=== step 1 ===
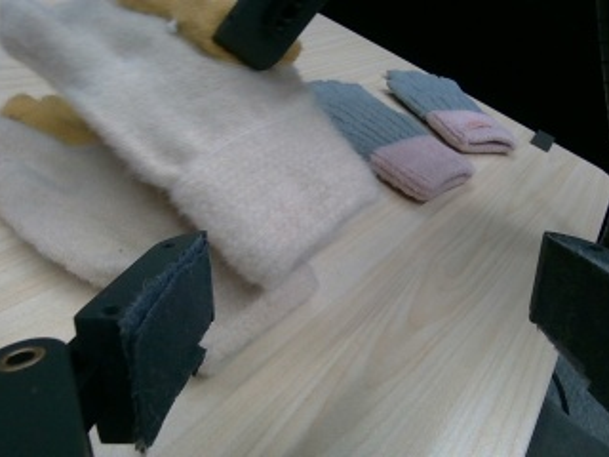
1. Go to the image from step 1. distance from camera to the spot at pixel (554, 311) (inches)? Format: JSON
{"value_in": 3.4}
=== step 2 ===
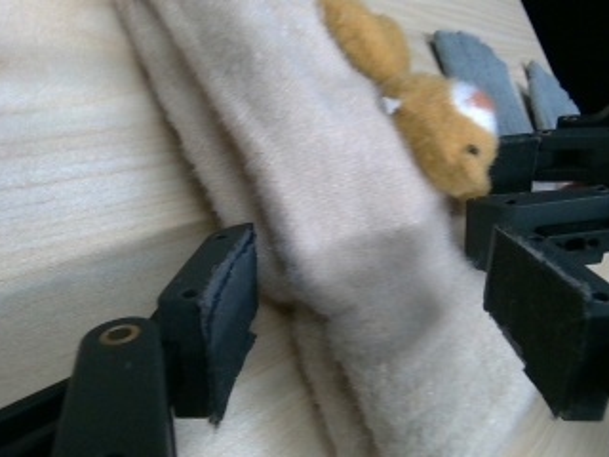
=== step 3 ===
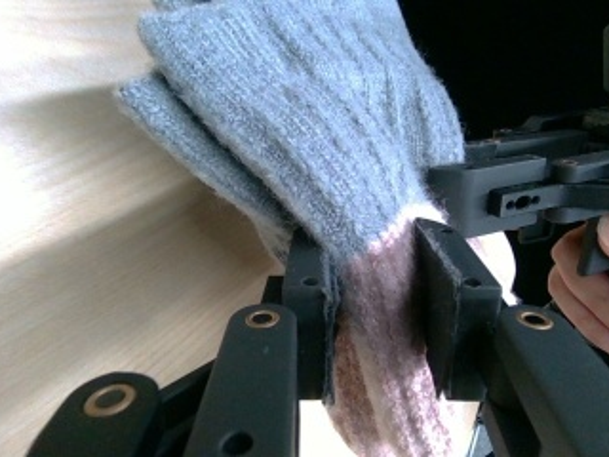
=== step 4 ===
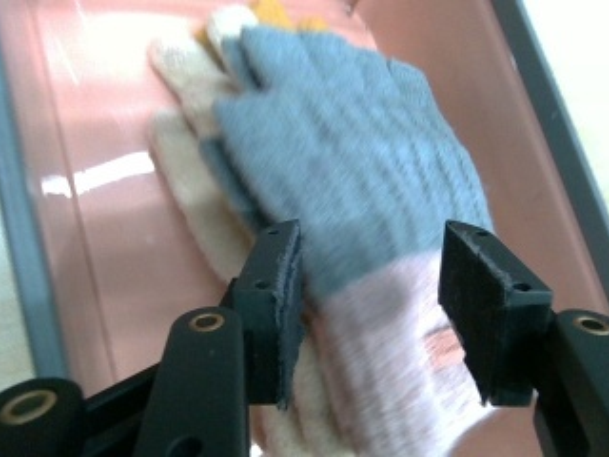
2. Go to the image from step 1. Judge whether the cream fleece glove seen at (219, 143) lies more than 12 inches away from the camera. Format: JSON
{"value": false}
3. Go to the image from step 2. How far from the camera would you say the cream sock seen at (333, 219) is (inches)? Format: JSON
{"value_in": 4.0}
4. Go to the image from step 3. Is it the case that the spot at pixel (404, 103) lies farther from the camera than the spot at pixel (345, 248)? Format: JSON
{"value": true}
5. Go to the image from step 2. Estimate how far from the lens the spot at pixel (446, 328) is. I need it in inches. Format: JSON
{"value_in": 4.4}
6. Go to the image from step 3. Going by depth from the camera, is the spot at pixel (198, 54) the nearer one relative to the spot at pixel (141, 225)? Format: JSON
{"value": true}
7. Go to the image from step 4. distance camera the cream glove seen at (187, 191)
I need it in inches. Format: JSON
{"value_in": 6.5}
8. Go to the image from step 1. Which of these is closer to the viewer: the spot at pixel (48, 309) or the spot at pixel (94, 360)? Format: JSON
{"value": "spot at pixel (94, 360)"}
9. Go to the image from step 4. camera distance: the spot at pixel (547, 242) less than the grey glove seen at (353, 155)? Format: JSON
{"value": false}
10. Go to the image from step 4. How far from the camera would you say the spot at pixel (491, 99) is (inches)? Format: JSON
{"value_in": 7.6}
